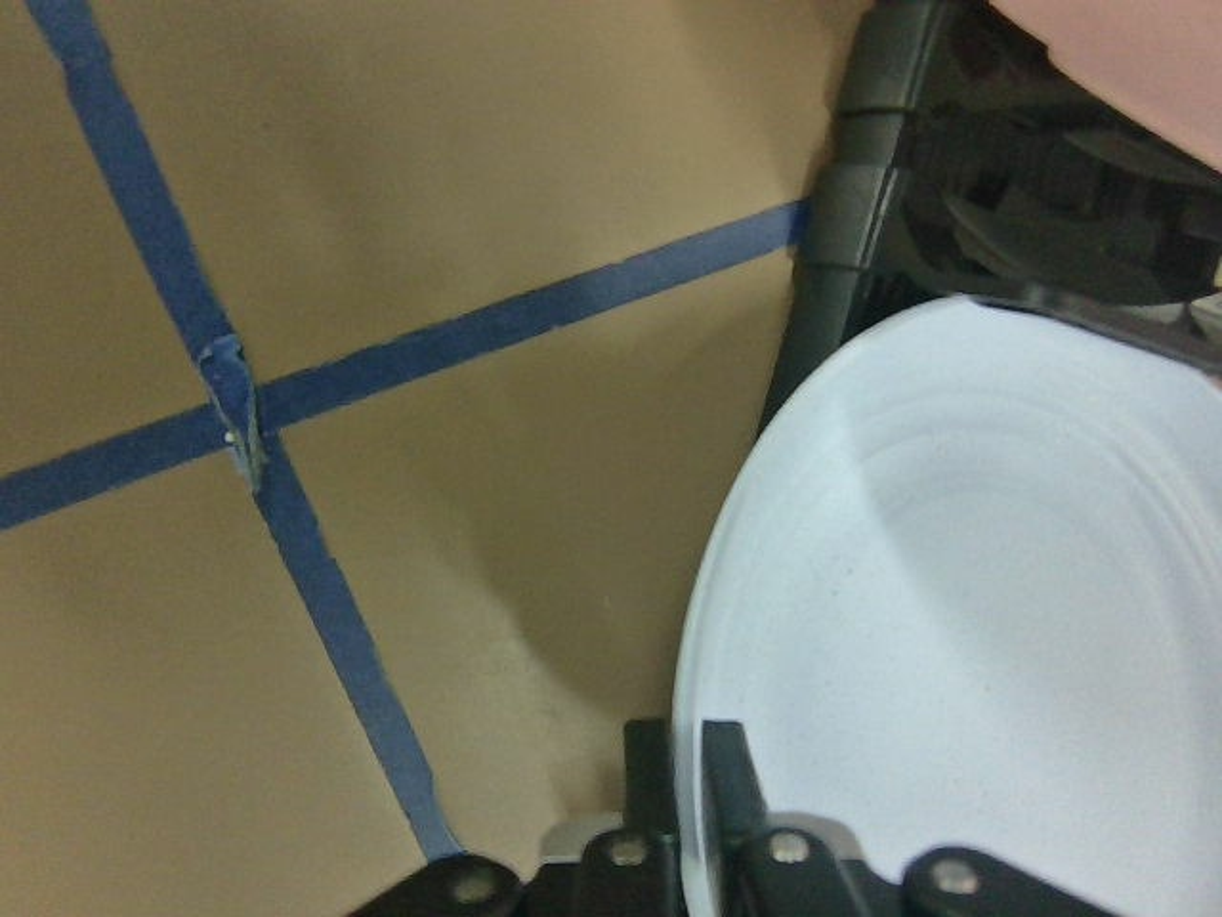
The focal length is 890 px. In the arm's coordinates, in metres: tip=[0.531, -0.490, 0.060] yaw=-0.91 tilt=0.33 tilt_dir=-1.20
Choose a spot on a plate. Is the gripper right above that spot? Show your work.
Plate: pixel (957, 612)
Where the gripper would land: (590, 647)
Error right in the picture ≈ 0.073 m
Error up in the picture ≈ 0.014 m
Picture right, in the arm's axes = (cos(yaw), sin(yaw)) = (cos(-0.91), sin(-0.91)) = (0.614, -0.790)
Picture up, in the arm's axes = (-sin(yaw), cos(yaw)) = (0.790, 0.614)
Move = error right × picture right + error up × picture up = 0.073 × (0.614, -0.790) + 0.014 × (0.790, 0.614) = (0.056, -0.049) m
New position = tip + move = (0.531, -0.490) + (0.056, -0.049) = (0.587, -0.539) m
Distance to move = √(0.056² + (-0.049)²) = 0.074 m
Lined up (within 0.02 m)? 0.074 ≥ 0.02, so no
